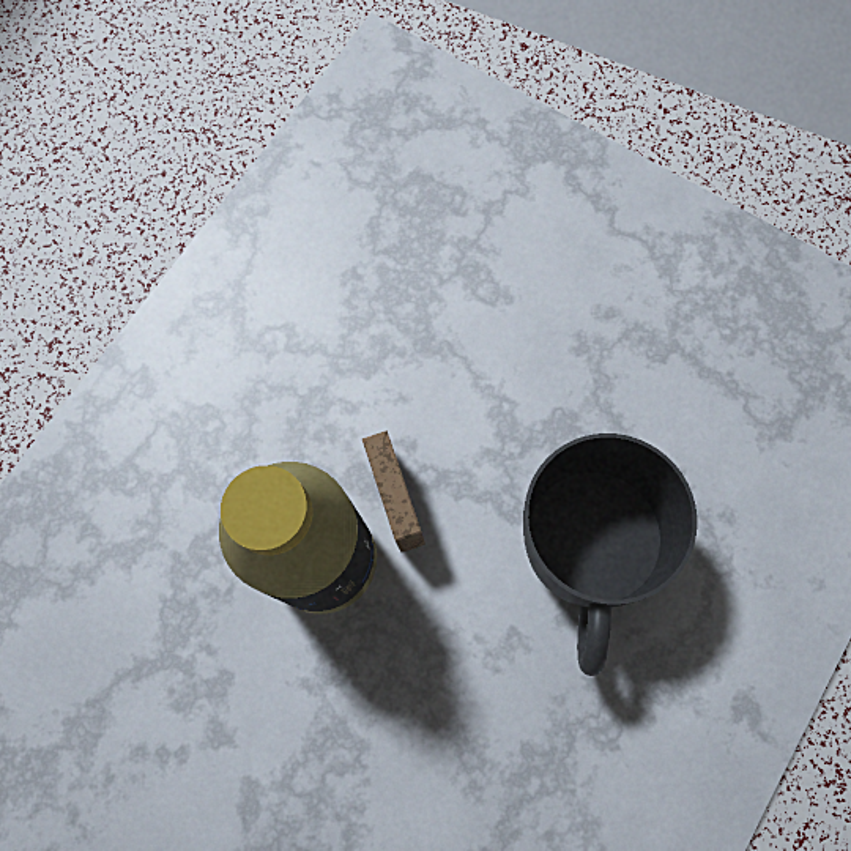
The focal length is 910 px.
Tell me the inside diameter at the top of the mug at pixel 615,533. around 70 mm
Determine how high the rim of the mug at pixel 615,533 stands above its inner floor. around 54 mm
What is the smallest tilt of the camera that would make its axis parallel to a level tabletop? around 74 degrees
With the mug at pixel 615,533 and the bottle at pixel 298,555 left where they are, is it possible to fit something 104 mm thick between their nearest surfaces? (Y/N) N
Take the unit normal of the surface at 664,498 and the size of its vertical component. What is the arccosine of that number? around 86 degrees
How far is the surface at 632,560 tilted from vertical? around 90 degrees
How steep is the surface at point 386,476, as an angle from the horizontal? around 0 degrees
